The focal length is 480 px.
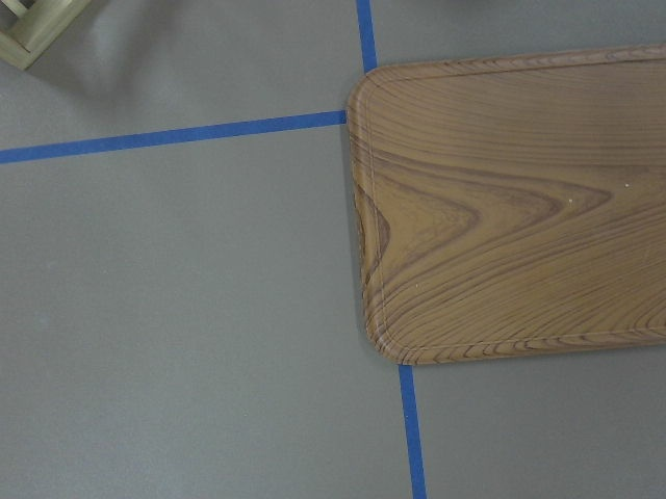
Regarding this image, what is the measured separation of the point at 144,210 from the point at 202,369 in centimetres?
12.7

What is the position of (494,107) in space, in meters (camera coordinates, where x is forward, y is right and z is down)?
(0.348, 0.116, -0.104)

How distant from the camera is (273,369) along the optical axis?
0.360m

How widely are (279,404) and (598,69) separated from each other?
33.7cm

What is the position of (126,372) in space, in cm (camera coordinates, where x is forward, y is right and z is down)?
(36.2, -15.5, 9.0)

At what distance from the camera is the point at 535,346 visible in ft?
1.145

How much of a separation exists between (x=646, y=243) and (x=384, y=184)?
19.4 centimetres

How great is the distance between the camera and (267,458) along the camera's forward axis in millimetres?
360

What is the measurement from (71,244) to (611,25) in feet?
1.422

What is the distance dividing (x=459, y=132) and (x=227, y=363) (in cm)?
24.0

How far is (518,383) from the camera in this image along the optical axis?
1.174 ft

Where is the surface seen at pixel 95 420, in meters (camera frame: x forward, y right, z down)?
(0.362, -0.179, 0.126)

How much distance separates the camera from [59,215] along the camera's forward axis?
363 mm

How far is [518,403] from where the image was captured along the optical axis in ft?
1.173

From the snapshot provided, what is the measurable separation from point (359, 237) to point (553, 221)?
13.9 cm

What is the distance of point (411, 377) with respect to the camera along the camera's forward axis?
0.359 meters

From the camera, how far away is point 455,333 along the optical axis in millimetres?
349

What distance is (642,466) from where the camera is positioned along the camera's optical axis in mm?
356
